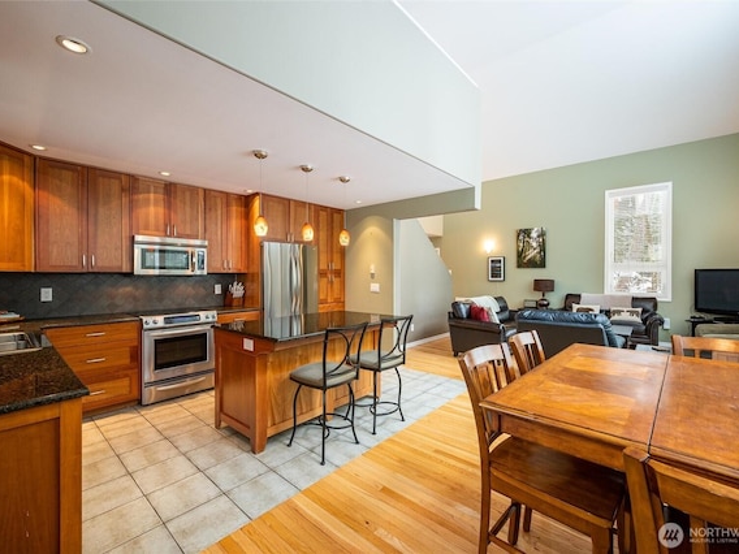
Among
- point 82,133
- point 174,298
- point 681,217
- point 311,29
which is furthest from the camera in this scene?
point 681,217

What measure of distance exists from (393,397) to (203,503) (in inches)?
83.2

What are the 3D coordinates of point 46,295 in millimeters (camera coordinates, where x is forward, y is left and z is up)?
(3161, 3136, -185)

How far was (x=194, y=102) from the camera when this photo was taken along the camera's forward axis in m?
2.02

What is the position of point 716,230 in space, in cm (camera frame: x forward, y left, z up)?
(571, -578, 77)

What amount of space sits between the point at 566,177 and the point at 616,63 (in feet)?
11.0

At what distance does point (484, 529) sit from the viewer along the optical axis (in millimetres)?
1484

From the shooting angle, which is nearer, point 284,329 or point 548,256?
point 284,329

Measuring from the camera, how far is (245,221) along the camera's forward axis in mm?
4407

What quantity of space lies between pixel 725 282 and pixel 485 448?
6.49 m

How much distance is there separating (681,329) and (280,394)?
22.9 feet

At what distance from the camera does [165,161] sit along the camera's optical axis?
3.08 metres

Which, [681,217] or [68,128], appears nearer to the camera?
[68,128]

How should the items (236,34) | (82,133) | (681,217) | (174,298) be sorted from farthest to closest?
1. (681,217)
2. (174,298)
3. (82,133)
4. (236,34)

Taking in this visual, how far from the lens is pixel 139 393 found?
10.6ft

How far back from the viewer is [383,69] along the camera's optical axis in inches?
102

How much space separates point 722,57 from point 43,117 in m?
6.59

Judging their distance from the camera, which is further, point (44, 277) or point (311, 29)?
point (44, 277)

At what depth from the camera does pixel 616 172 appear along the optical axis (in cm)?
660

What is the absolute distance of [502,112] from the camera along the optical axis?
5.24 meters

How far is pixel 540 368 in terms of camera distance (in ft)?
6.02

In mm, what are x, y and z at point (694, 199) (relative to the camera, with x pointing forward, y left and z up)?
(5888, -5583, 1330)

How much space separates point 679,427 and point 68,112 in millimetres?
3534
